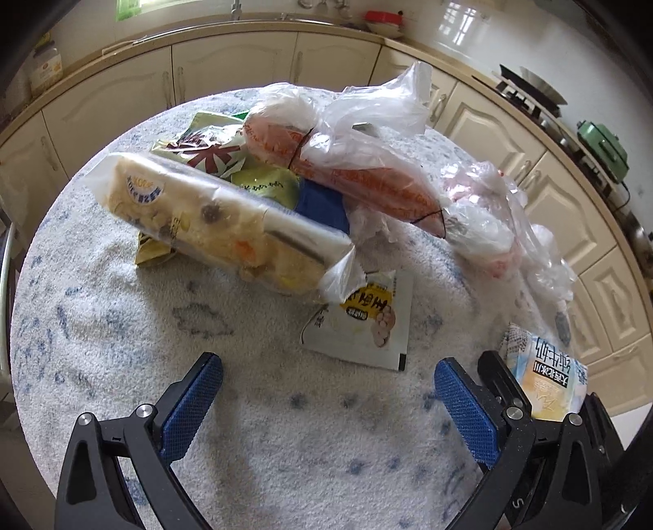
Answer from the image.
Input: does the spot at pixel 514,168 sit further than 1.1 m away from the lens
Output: no
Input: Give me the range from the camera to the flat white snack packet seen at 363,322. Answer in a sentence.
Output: The estimated depth of the flat white snack packet seen at 363,322 from the camera is 0.142 m.
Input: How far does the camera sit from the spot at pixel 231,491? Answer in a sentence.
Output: The camera is separated from the spot at pixel 231,491 by 0.088 m.
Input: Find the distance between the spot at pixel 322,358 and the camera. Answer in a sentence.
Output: The spot at pixel 322,358 has a depth from the camera of 0.131 m.
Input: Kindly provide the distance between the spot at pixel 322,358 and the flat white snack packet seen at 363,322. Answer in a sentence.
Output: The direct distance between the spot at pixel 322,358 and the flat white snack packet seen at 363,322 works out to 0.031 m.
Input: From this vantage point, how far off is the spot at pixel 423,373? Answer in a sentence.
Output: From the lens, the spot at pixel 423,373 is about 0.137 m away.
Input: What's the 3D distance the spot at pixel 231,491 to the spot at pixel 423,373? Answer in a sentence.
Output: The estimated distance from the spot at pixel 423,373 to the spot at pixel 231,491 is 0.127 m.
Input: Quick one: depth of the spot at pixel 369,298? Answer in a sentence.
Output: Relative to the camera, the spot at pixel 369,298 sits at a depth of 0.150 m.
